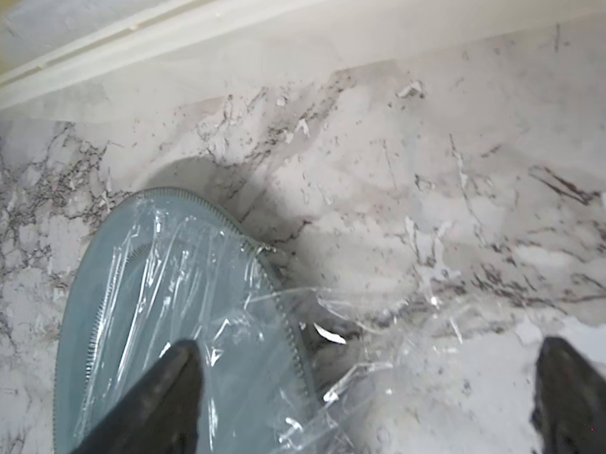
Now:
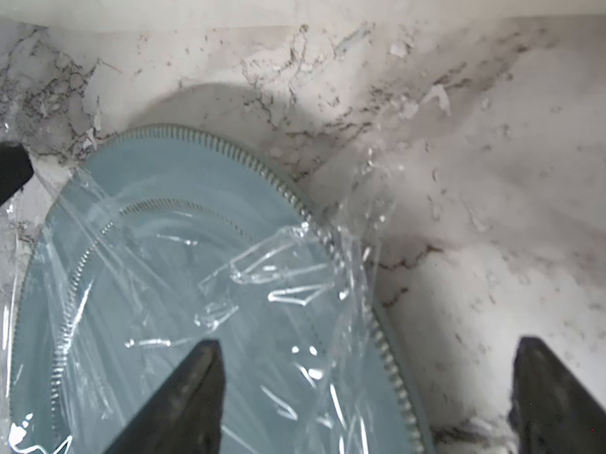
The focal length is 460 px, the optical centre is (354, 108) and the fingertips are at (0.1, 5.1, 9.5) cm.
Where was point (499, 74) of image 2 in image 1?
[330, 107]
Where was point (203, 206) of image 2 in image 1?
[174, 238]
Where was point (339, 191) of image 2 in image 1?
[254, 198]
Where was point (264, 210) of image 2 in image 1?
[207, 230]
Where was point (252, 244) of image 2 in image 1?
[202, 255]
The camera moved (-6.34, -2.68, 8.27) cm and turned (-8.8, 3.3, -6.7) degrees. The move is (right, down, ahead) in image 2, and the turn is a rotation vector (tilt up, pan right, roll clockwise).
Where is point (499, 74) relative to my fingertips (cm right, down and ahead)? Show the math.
Same point in image 1: (330, 107)
Lens distortion: small
With the camera's turn undone = (330, 107) rotated by (8.8, -3.3, 6.7) degrees = (307, 31)
Shift in x = 307 − 499 = -192 px
Pixels from centre = 307 − 354 = -47 px
Depth = (focal length × move right − pixels from centre × move ahead) ÷ shift = (460 × (-6.34) − (-47) × 8.27) ÷ (-192) = (-2916.4 − (-388.69)) ÷ (-192) = -2527.71 ÷ (-192) = 13.2 cm
Right of the camera = (x − centre x) × depth ÷ focal length = (499 − 354) × 13.2 ÷ 460 = 4.2 cm
Down from the camera = (y − centre y) × depth ÷ focal length = (74 − 108) × 13.2 ÷ 460 = -1.0 cm
From the fingertips = (right, down, depth) − fingertips = (4.2, -1.0, 13.2) − (0.1, 5.1, 9.5) = (4.1, -6.1, 3.7) cm
Between the fingers? no
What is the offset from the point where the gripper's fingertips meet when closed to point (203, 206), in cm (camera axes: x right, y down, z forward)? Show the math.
Same point in image 1: (174, 238)
Lens distortion: small
With the camera's turn undone = (174, 238) rotated by (8.8, -3.3, 6.7) degrees = (138, 144)
Shift in x = 138 − 203 = -65 px
Pixels from centre = 138 − 354 = -216 px
Depth = (focal length × move right − pixels from centre × move ahead) ÷ shift = (460 × (-6.34) − (-216) × 8.27) ÷ (-65) = (-2916.4 − (-1786.32)) ÷ (-65) = -1130.08 ÷ (-65) = 17.4 cm
Right of the camera ≈ -5.7 cm
Down from the camera ≈ 3.5 cm
From the fingertips = (right, down, depth) − fingertips = (-5.7, 3.5, 17.4) − (0.1, 5.1, 9.5) = (-5.8, -1.6, 7.9) cm
Between the fingers? no
